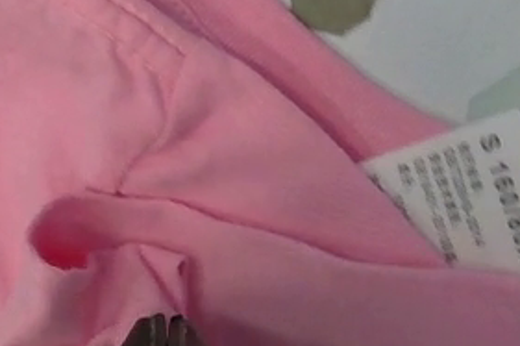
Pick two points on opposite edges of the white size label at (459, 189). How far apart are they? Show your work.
Physical size ≈ 2.6 cm
Edges: (440, 133), (487, 270)
Apparent size = √((487 − 440)² + (270 − 133)²) = 145 px
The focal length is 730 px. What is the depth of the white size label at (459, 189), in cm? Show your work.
Depth = focal length × physical size ÷ apparent size = 730 × 2.6 ÷ 145 = 13.1 cm
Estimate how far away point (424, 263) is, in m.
0.13
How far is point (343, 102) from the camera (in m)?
0.14
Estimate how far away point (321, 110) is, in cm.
13.8
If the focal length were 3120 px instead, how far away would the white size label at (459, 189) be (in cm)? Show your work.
Depth = focal length × physical size ÷ apparent size = 3120 × 2.6 ÷ 145 = 55.9 cm
